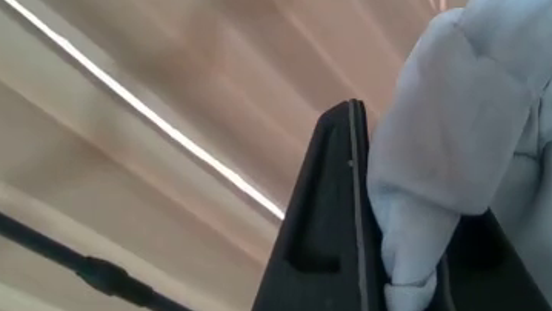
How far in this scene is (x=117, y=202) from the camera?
87.4 centimetres

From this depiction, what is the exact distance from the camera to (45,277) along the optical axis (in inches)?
36.00

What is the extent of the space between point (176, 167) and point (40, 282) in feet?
1.02

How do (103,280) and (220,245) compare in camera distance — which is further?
(220,245)

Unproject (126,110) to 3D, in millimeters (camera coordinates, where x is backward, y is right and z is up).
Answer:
(-785, -222, 70)

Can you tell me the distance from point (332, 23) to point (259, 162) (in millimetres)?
278

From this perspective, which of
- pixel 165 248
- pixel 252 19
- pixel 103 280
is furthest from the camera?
pixel 165 248

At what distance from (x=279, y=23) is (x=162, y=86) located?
0.666 ft

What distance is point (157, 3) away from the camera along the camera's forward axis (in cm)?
71.8

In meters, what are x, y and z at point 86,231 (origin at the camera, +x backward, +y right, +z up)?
(-0.876, -0.310, -0.125)

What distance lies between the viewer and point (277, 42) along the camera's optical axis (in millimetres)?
795

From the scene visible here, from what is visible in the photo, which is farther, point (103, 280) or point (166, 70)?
point (166, 70)

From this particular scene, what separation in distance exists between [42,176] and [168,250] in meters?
0.26

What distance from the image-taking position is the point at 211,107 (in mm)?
827

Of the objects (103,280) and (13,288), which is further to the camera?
(13,288)

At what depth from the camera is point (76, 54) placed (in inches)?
28.35

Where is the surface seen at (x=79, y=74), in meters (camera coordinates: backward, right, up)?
(-0.737, -0.273, 0.115)

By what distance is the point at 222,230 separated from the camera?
97.1 cm

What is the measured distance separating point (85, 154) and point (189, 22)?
26.6cm

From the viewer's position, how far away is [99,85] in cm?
75.3

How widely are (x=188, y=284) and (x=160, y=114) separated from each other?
37.6 cm

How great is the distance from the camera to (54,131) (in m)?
0.78

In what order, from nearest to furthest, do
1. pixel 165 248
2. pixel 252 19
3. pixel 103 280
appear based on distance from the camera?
pixel 103 280
pixel 252 19
pixel 165 248
